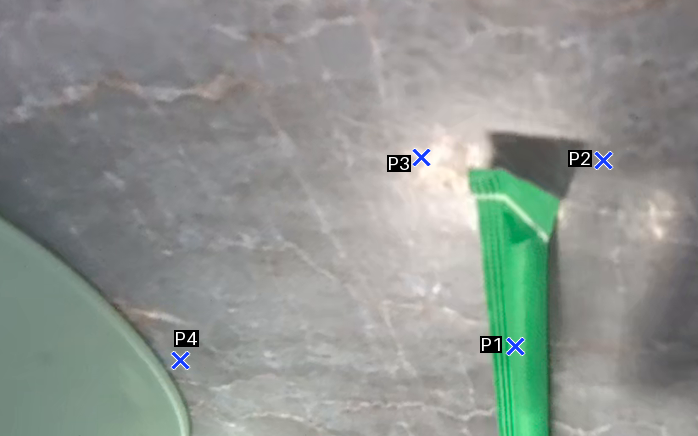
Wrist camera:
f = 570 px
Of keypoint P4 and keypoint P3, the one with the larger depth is keypoint P4.
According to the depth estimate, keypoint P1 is 96 mm from the camera.
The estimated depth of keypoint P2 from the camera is 71 mm.
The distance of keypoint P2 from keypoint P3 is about 28 mm.
